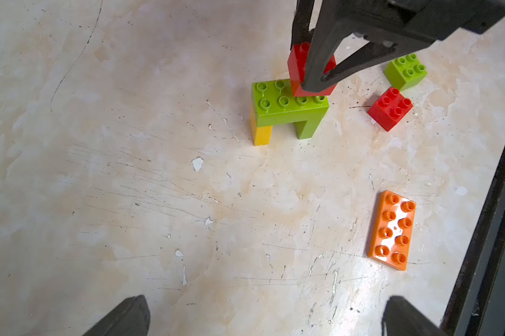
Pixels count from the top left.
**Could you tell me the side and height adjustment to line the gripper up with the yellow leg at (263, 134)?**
right 0.3cm, up 0.3cm

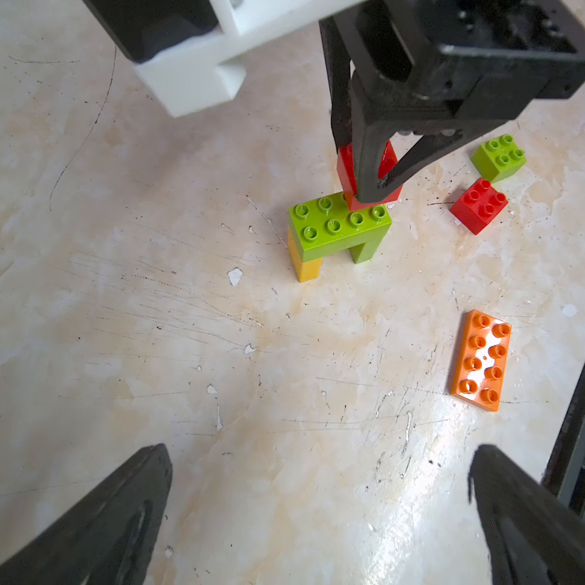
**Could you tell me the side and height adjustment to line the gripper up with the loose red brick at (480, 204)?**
right 14.0cm, up 1.7cm

